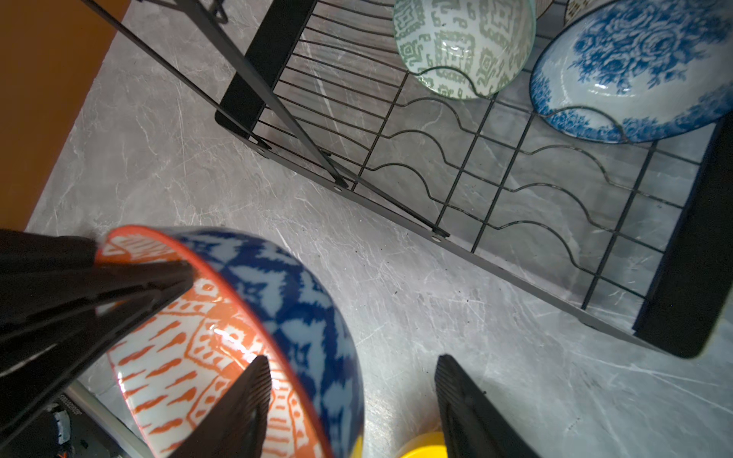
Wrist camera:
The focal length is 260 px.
To shove the free dish rack seen at (599, 224) toward the middle of the image, which side of it do you press on, left or right? -> right
In a list sorted by decreasing x-coordinate, would an object exactly at the image centre come before or after the blue floral bowl seen at (640, 62)? -> after
To move the free dish rack seen at (599, 224) toward the middle of the image, do I slide it left or right? -> left
To drag the blue floral bowl seen at (640, 62) toward the centre of the photo, which way should it be pulled, right or left? -> left
